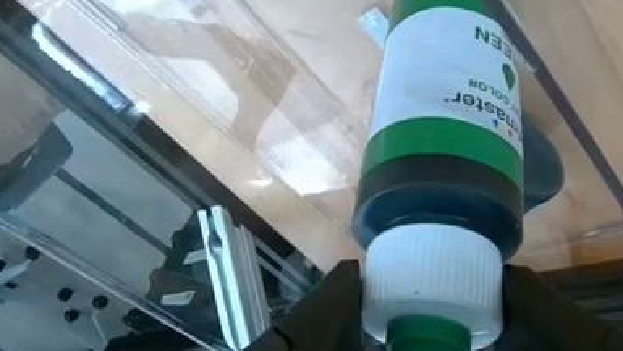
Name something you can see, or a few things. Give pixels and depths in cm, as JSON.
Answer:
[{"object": "small green food-colour bottle", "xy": [440, 101], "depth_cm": 10.5}]

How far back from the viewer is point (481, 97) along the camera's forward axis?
0.105m

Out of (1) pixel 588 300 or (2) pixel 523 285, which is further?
(1) pixel 588 300

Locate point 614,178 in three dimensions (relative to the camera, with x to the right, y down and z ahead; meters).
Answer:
(0.121, 0.001, 0.196)

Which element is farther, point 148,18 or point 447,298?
point 148,18

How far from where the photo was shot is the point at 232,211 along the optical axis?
0.291 metres

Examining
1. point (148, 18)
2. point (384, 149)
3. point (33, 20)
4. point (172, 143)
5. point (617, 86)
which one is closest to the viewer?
point (384, 149)

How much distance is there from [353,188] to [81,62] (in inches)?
5.19

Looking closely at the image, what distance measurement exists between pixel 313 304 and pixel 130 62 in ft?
0.604

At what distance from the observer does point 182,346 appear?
44.1cm

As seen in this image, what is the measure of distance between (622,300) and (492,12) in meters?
0.177

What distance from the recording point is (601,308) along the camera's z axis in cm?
23.3

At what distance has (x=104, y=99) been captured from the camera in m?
0.257

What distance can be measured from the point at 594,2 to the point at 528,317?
119 millimetres

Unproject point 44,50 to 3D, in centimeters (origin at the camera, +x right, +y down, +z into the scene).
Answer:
(-11.4, -5.4, 24.5)

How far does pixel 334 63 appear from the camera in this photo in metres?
0.198

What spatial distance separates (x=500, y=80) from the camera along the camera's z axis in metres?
0.111

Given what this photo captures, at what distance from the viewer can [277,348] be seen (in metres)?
0.069
